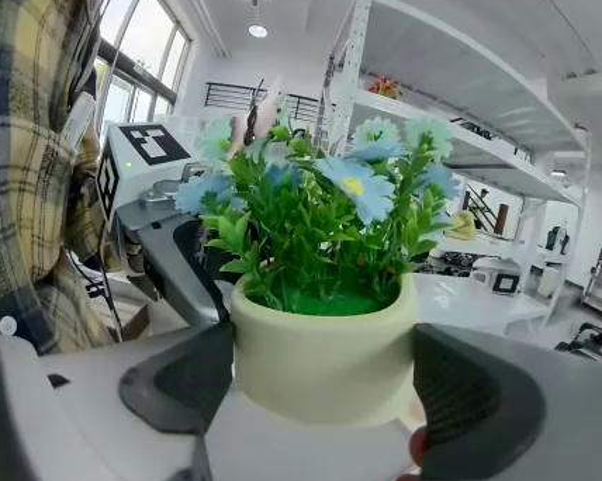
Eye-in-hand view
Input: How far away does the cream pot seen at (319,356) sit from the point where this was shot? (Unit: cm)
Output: ~8cm
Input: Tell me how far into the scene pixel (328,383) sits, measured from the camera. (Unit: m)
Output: ~0.08m
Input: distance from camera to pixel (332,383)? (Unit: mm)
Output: ~84mm
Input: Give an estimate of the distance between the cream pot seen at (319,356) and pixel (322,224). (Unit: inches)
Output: ~2in
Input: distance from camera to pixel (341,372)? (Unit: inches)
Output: ~3in
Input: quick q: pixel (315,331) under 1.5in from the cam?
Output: No
